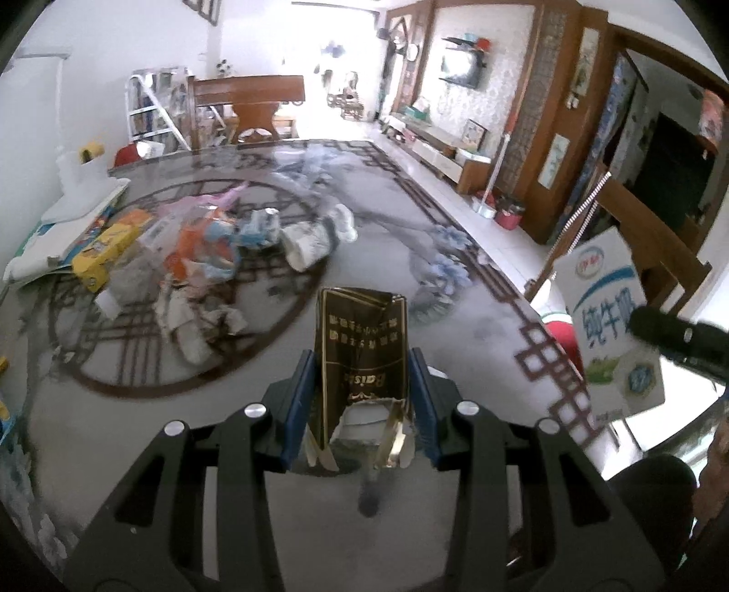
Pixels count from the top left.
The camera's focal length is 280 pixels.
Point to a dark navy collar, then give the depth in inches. This image doesn't seem to have a dark navy collar in it.
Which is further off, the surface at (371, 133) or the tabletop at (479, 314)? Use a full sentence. Comparing the surface at (371, 133) with the tabletop at (479, 314), the object at greater depth is the surface at (371, 133).
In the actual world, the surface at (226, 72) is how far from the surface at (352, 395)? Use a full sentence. The surface at (226, 72) and the surface at (352, 395) sit about 154.8 inches from each other.
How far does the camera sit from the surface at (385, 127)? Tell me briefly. The surface at (385, 127) sits 149.1 inches from the camera.
